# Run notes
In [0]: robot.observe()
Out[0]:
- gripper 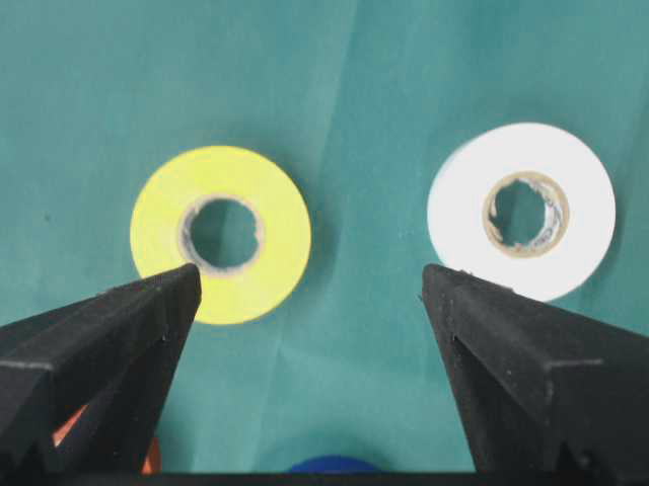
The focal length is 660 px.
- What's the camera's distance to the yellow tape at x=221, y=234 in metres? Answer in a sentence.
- Along the camera's viewing axis, the yellow tape at x=221, y=234 is 0.288 m out.
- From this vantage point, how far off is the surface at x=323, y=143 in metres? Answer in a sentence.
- From the viewpoint of this photo, the surface at x=323, y=143 is 0.285 m away.
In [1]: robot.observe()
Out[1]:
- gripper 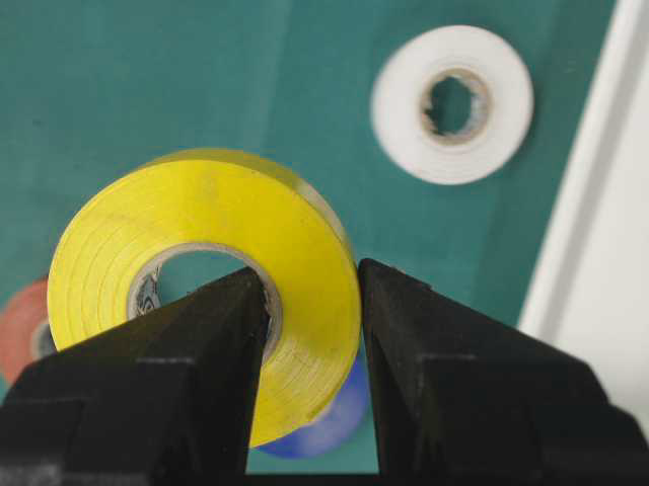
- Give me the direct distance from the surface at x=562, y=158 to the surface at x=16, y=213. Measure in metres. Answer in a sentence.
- The actual distance between the surface at x=562, y=158 and the surface at x=16, y=213 is close to 0.284 m.
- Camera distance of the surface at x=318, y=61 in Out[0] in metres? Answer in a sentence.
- Relative to the camera, the surface at x=318, y=61 in Out[0] sits at a depth of 0.281 m.
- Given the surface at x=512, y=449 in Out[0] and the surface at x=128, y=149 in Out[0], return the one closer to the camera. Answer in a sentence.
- Out of the surface at x=512, y=449 in Out[0] and the surface at x=128, y=149 in Out[0], closest to the camera is the surface at x=512, y=449 in Out[0].
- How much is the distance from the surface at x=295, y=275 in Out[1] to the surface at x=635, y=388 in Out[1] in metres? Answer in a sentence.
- Between the surface at x=295, y=275 in Out[1] and the surface at x=635, y=388 in Out[1], the distance is 0.323 m.
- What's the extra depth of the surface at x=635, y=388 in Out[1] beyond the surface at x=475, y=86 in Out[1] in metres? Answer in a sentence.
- Seen from the camera, the surface at x=635, y=388 in Out[1] lies further off than the surface at x=475, y=86 in Out[1] by about 0.064 m.
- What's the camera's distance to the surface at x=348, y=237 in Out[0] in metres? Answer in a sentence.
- Along the camera's viewing axis, the surface at x=348, y=237 in Out[0] is 0.290 m out.
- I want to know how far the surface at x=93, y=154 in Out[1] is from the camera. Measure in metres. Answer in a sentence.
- The surface at x=93, y=154 in Out[1] lies at roughly 0.329 m from the camera.
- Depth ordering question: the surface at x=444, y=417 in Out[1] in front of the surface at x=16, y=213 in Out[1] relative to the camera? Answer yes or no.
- Yes.
